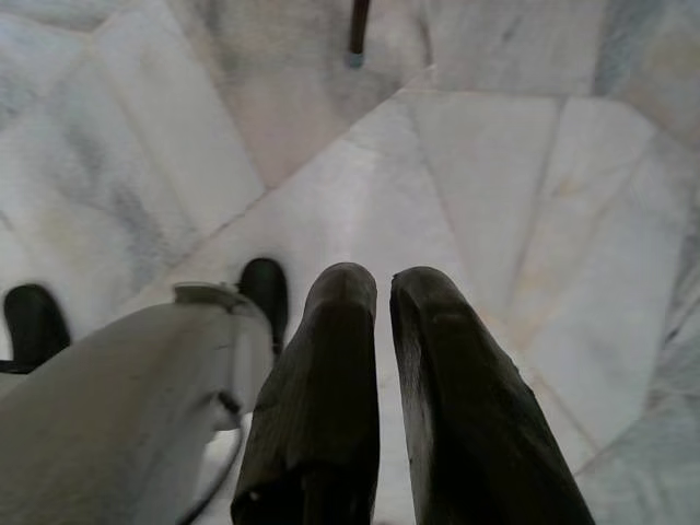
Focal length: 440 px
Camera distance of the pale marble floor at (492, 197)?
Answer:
It's 665mm away.
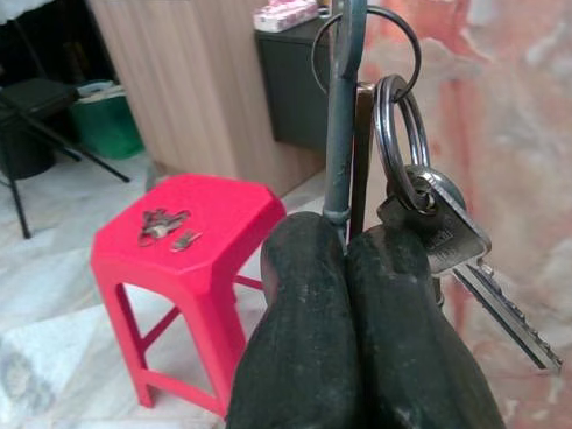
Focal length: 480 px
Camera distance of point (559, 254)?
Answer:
It's 370mm away.
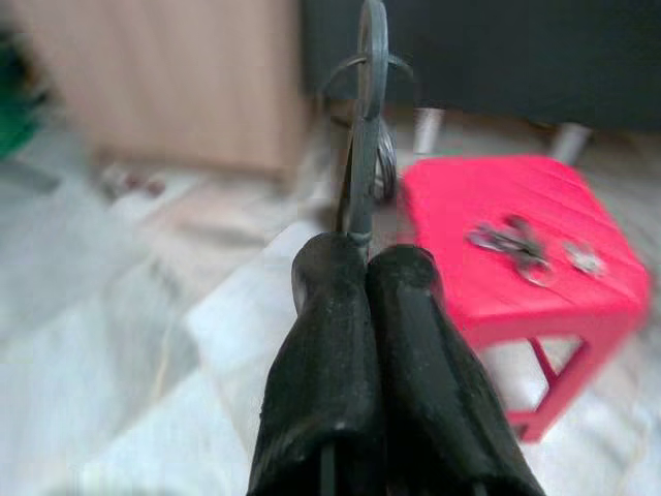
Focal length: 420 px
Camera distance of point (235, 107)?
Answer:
It's 974mm away.
